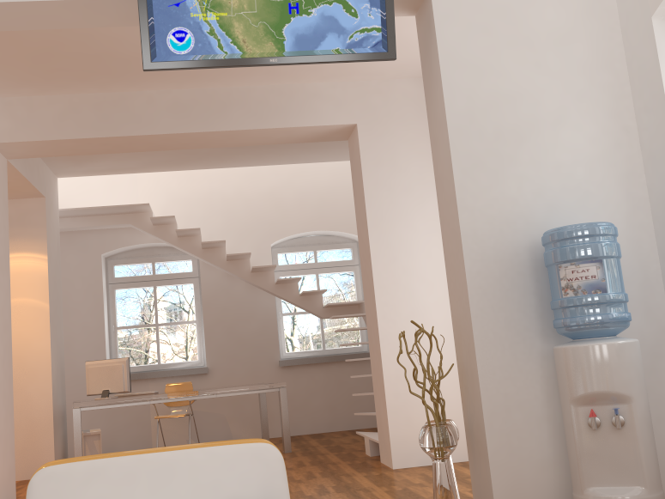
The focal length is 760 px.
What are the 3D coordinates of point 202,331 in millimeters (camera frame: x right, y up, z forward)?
(-1803, -1133, 10537)

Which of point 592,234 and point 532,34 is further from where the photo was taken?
point 532,34

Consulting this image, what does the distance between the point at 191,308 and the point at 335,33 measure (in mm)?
8708

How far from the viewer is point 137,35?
5.49m

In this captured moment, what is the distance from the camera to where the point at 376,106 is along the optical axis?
22.5ft

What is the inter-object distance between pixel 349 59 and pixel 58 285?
5.74 m

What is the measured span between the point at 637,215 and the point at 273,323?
6607mm

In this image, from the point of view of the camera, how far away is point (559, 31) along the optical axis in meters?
4.47

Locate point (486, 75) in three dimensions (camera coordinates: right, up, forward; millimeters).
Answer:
(880, 994, 4365)

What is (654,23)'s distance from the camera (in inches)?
166

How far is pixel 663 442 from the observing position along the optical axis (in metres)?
4.17

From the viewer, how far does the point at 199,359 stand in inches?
411

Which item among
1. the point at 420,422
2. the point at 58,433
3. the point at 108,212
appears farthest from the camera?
the point at 108,212

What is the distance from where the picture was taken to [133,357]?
12.0 meters

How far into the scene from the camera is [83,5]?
13.7 ft

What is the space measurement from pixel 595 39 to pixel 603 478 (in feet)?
8.10

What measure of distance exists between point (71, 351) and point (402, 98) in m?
5.75

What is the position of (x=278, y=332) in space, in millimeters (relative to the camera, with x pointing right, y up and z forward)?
(-760, -1168, 10675)

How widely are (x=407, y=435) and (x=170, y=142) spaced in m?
3.28

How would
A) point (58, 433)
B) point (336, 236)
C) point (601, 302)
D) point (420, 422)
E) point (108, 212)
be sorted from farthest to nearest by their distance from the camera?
1. point (336, 236)
2. point (108, 212)
3. point (58, 433)
4. point (420, 422)
5. point (601, 302)

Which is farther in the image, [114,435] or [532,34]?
[114,435]

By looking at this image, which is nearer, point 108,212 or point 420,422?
point 420,422

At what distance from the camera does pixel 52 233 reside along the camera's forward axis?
28.0ft
